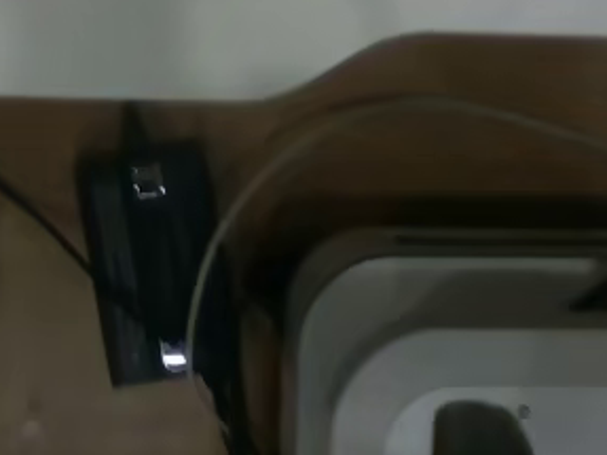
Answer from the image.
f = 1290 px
Which sits in front relative to the camera, the surface at x=574, y=208 or the surface at x=580, y=28?
Answer:
The surface at x=580, y=28.
Find the distance between the surface at x=136, y=45 and the camera. No need to be exact.
Answer:
Roughly 421mm.
If I'm looking through this camera, how far away is the surface at x=24, y=252? No need to be exact.
Answer:
Roughly 752mm.
How much extra depth does the surface at x=134, y=405 have over the surface at x=13, y=39? No need to be exact.
Answer:
Roughly 354mm.
In this photo, does the surface at x=85, y=426 lie less than 500mm from the point the shot was taken from?
Answer:
No.
